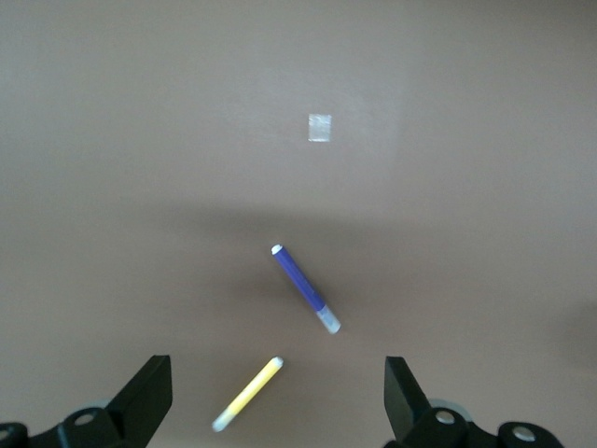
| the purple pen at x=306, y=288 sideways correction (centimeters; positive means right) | 1.6 |
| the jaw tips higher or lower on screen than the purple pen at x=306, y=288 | lower |
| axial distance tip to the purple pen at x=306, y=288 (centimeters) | 27.6 |
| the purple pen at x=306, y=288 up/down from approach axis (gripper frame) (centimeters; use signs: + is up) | -3.6 |
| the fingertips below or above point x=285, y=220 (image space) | below |
